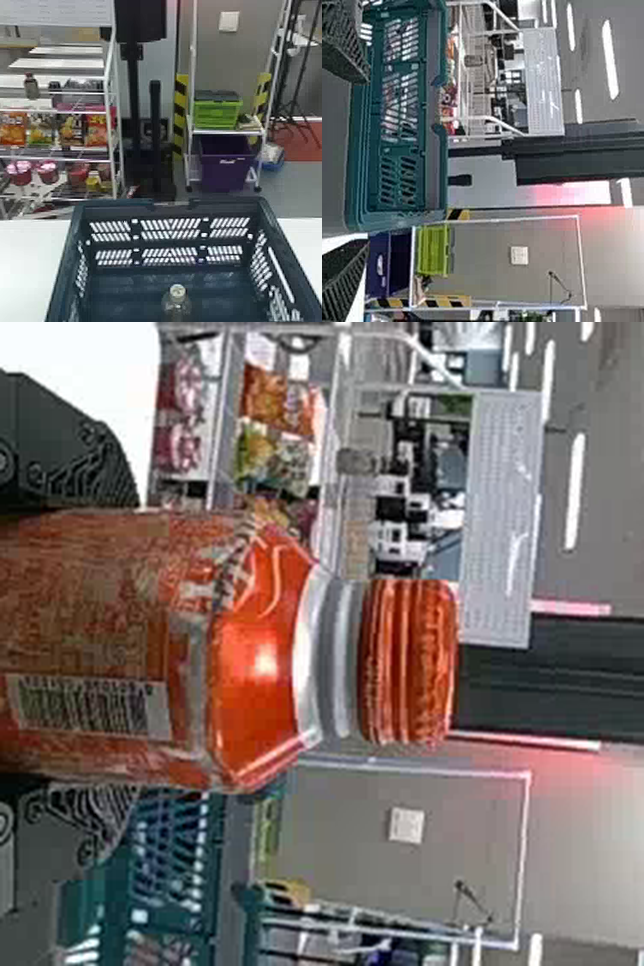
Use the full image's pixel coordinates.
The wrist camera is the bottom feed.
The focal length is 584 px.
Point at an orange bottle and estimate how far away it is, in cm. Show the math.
Position in the image: (71, 639)
Edge pixels: (157, 782), (164, 514)
Size in pixels = √((164 − 157)² + (782 − 514)²) = 268 px
Real size ≈ 6.2 cm
Depth = focal length × real size / size in pixels = 584 × 6.2 / 268 = 13.5 cm
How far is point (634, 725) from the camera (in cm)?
152.1
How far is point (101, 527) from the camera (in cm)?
13.7
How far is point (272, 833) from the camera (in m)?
2.12
